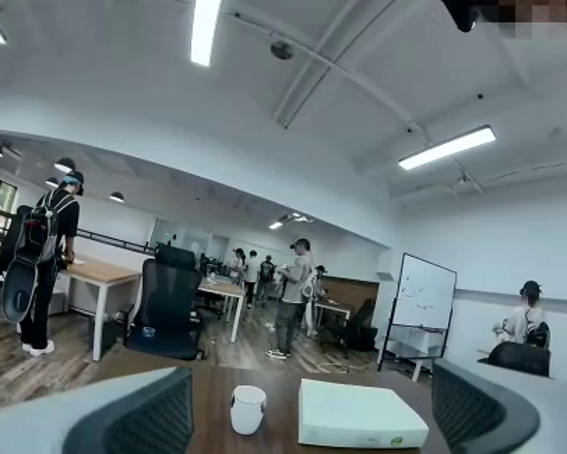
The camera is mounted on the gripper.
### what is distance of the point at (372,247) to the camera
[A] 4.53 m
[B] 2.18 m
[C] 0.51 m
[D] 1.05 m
[A]

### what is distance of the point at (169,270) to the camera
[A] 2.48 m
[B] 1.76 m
[B]

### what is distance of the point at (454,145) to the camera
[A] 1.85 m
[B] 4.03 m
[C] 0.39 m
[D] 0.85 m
[A]

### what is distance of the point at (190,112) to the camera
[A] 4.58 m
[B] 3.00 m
[B]

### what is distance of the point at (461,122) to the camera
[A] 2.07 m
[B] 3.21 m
[A]

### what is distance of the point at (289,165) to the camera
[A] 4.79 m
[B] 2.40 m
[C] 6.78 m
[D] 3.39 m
[D]

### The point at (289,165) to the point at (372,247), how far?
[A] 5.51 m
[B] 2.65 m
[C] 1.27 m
[B]

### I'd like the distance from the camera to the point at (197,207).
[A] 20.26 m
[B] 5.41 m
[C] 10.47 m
[B]

